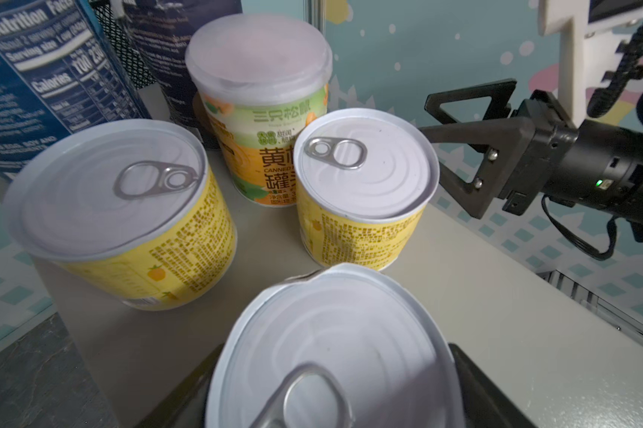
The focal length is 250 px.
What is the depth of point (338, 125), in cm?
14.3
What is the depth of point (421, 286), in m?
0.159
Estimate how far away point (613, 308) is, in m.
0.532
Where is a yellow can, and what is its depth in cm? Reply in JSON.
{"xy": [365, 159], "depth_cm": 13.1}
